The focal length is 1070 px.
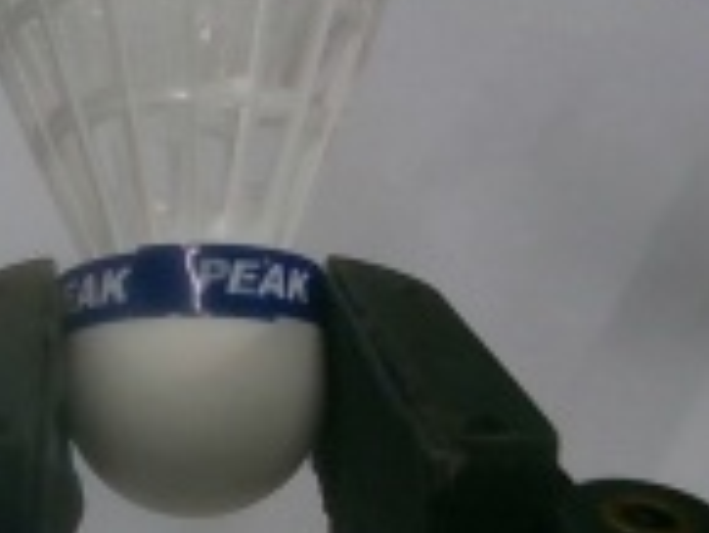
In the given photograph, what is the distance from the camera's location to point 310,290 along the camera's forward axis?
10.0 cm

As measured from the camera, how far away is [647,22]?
1.820ft

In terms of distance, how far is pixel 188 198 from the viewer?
94 millimetres

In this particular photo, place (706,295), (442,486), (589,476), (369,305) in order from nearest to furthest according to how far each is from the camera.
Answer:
(442,486) < (369,305) < (589,476) < (706,295)

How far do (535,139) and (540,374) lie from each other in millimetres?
111

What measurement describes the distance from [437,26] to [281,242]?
0.404 m

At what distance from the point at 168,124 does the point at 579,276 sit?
381 millimetres

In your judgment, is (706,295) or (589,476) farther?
(706,295)

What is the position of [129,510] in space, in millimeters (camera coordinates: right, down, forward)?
(-70, 77, 326)

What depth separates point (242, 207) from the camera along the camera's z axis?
0.096m

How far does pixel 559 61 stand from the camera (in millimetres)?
514

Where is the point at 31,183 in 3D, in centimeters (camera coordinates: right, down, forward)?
(-11.2, -2.9, 35.9)

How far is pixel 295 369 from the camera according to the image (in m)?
0.097

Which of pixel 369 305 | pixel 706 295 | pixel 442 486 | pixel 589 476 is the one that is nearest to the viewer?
pixel 442 486

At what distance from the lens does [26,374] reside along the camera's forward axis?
81mm

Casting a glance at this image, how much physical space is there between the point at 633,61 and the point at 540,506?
1.586ft

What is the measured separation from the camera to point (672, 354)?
0.464 metres

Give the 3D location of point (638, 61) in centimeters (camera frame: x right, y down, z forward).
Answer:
(12.6, -9.5, 53.8)

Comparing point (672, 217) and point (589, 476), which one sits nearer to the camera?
point (589, 476)

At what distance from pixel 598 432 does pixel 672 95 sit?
186mm

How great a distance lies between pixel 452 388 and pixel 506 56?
431 mm

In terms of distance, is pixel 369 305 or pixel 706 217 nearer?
pixel 369 305

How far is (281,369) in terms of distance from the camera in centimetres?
9.5
